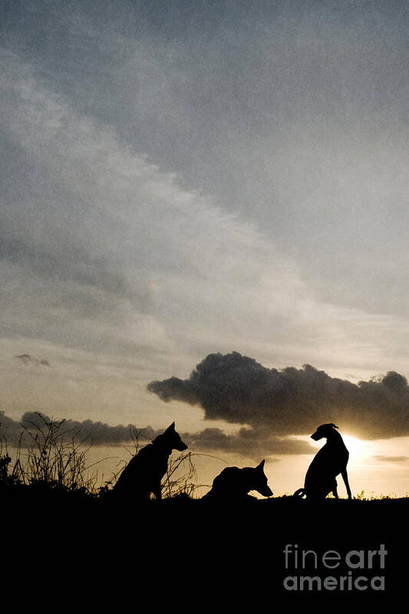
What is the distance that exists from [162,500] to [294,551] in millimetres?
3461

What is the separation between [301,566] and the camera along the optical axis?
7785 mm

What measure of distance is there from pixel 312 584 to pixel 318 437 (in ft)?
24.4

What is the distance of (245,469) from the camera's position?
14.5 metres

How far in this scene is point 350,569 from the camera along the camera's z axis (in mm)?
7805

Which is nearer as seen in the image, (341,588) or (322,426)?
(341,588)

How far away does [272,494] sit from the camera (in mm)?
14734

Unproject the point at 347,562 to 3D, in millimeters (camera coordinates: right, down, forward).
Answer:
(2218, 3977, 8008)

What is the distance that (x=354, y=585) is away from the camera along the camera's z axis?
7.37m

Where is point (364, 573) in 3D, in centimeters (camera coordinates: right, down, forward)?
(240, 400, 772)

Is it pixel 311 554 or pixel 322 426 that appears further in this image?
pixel 322 426

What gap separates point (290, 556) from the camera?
8.04 metres

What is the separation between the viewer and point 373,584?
7.41 metres

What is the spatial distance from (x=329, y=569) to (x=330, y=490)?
597 cm

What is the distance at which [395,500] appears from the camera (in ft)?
43.3

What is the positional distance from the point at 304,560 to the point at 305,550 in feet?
1.16

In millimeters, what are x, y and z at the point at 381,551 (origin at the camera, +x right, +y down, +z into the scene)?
(2916, 4020, 8477)

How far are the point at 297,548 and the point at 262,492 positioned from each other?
21.3 ft

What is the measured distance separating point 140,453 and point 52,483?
1.99 meters

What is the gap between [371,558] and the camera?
326 inches
